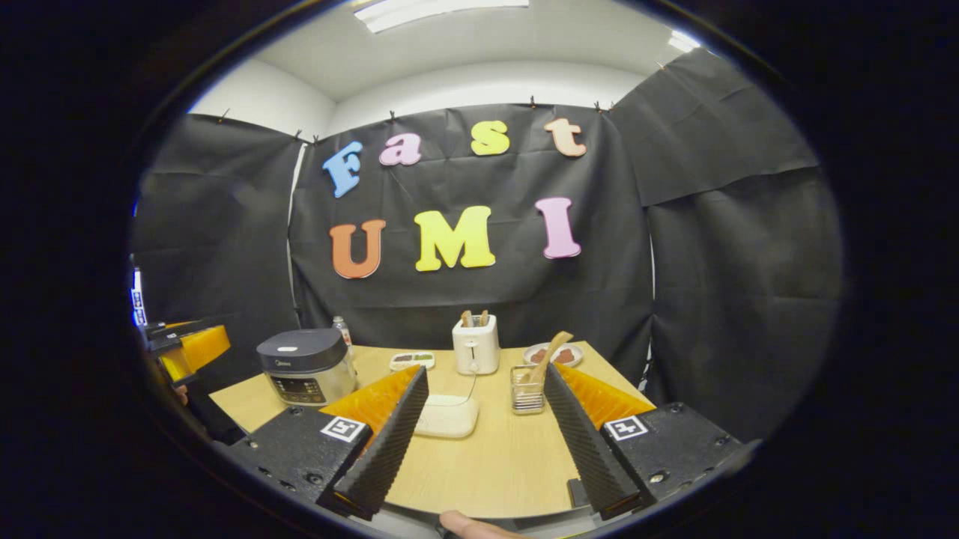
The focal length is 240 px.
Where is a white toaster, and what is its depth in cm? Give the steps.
Pixel: (476, 344)
Edge pixels: (453, 346), (498, 340)
Apparent span = √((498 - 453)² + (346 - 340)²) = 45 px
Real span ≈ 13.4 cm
Distance from the camera = focal length × real span / apparent span = 240 × 13.4 / 45 = 71.5 cm
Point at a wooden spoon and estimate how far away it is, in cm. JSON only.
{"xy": [559, 341], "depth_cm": 47.6}
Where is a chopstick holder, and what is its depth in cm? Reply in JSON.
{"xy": [528, 391], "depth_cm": 44.4}
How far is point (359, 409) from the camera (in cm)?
8.7
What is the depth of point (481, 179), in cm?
103.6
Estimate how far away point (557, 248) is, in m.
0.992
